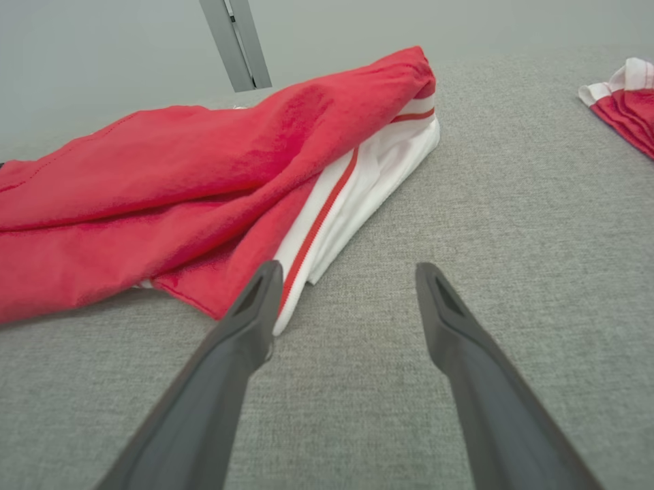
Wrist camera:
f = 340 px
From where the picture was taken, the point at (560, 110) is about 8.5 inches away.
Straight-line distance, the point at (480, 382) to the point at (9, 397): 7.3 inches.
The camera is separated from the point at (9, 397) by 5.5 inches.
